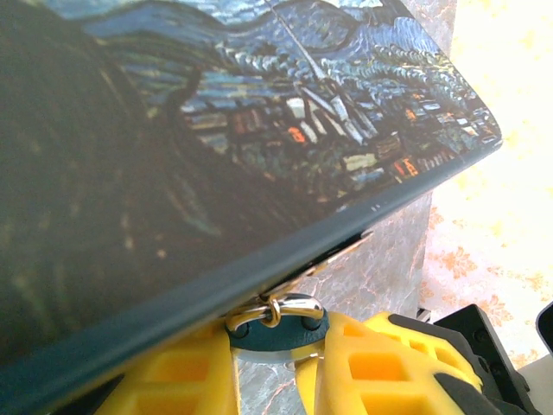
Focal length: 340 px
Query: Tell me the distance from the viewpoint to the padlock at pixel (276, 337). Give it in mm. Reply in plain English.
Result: Along the camera's viewing axis, the padlock at pixel (276, 337) is 79 mm out.
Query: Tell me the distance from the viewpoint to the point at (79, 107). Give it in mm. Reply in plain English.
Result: Along the camera's viewing axis, the point at (79, 107) is 55 mm out.
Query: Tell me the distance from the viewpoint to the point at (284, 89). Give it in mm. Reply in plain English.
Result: Along the camera's viewing axis, the point at (284, 89) is 77 mm out.
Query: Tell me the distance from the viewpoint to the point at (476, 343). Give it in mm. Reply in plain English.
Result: Along the camera's viewing axis, the point at (476, 343) is 153 mm out.
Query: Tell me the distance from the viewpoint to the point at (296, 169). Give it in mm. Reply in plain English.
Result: Along the camera's viewing axis, the point at (296, 169) is 69 mm out.
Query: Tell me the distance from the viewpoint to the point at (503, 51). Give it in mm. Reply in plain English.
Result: Along the camera's viewing axis, the point at (503, 51) is 514 mm out.
